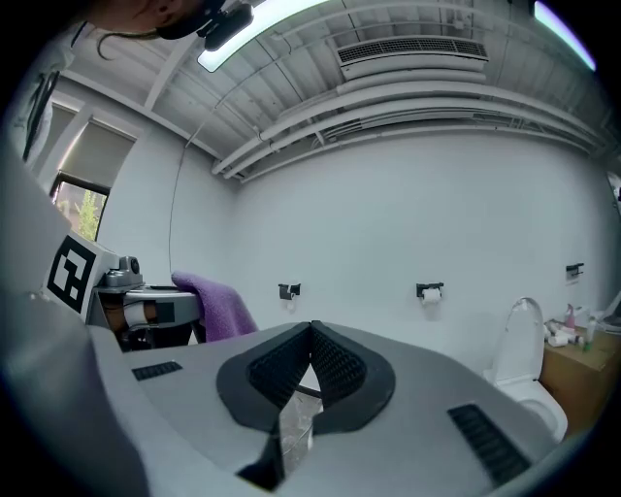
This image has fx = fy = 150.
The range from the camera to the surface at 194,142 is 1.22 m.
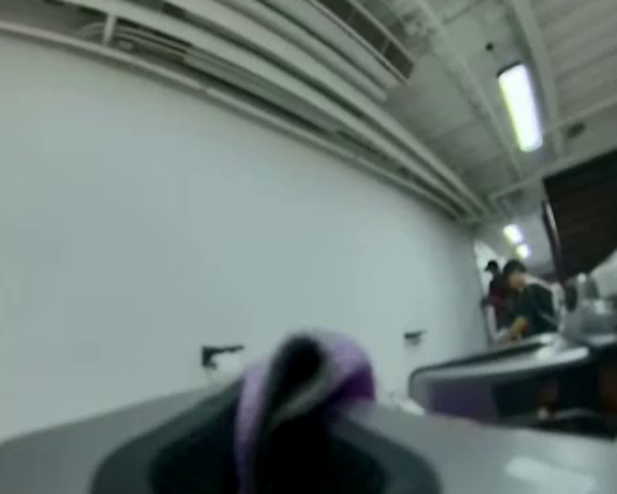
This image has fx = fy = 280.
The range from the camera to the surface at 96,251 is 0.87 m.
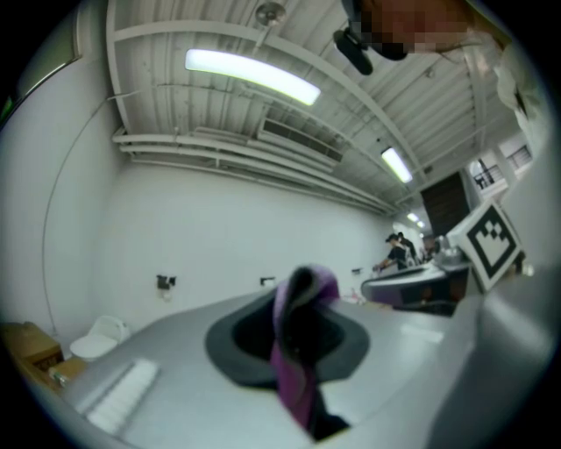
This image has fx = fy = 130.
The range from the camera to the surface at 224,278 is 1.32 m.
